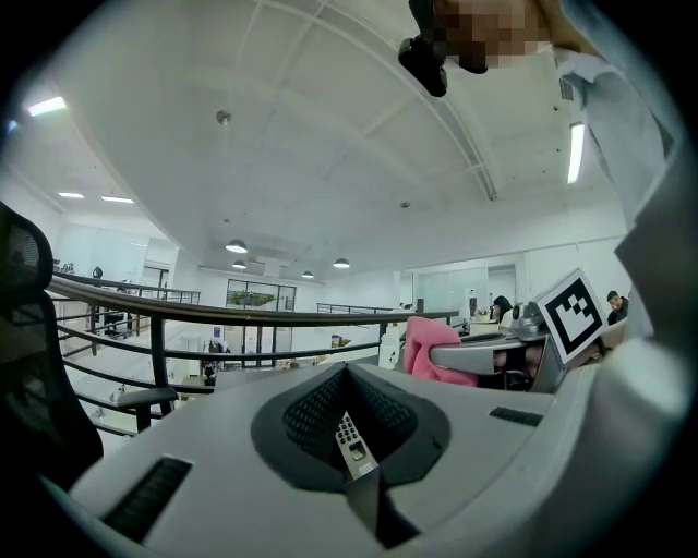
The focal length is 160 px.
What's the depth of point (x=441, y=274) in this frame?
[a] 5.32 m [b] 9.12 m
[a]
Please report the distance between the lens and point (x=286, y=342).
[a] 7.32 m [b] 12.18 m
[a]
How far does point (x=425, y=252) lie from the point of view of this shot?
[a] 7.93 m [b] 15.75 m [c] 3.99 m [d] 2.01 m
[c]
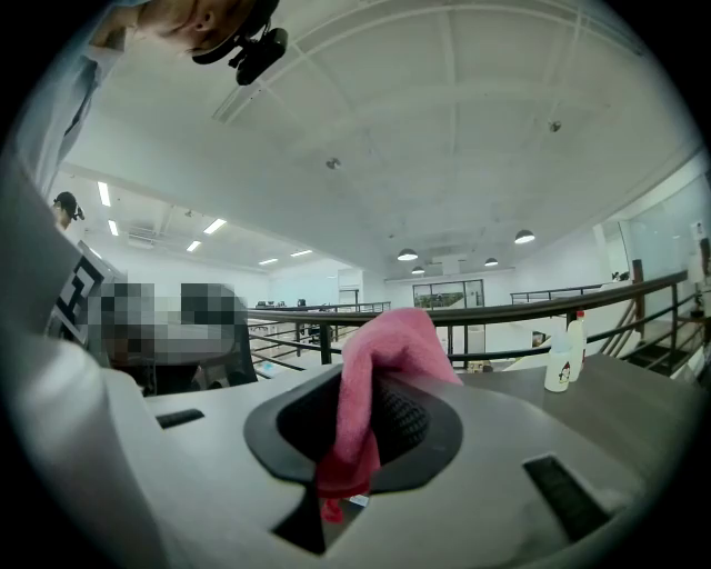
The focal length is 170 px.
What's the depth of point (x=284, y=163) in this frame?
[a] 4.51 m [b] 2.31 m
[b]
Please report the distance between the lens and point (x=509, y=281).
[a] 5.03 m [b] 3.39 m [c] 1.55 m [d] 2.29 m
[a]
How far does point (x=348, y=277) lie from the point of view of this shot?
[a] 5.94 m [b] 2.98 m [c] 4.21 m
[a]
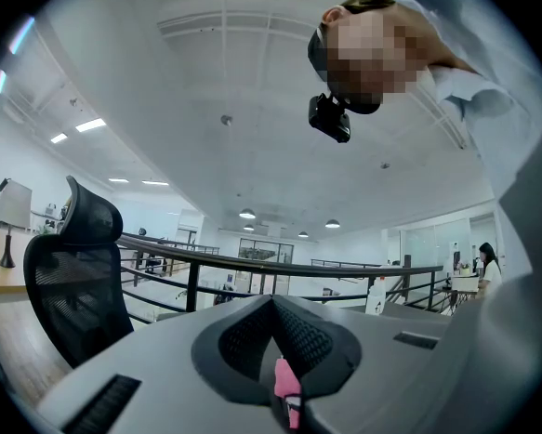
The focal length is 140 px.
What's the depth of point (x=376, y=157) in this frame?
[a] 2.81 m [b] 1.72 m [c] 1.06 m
[a]
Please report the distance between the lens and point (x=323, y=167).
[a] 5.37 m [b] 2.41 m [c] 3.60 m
[c]
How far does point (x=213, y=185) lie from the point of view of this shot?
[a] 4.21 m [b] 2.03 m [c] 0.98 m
[a]
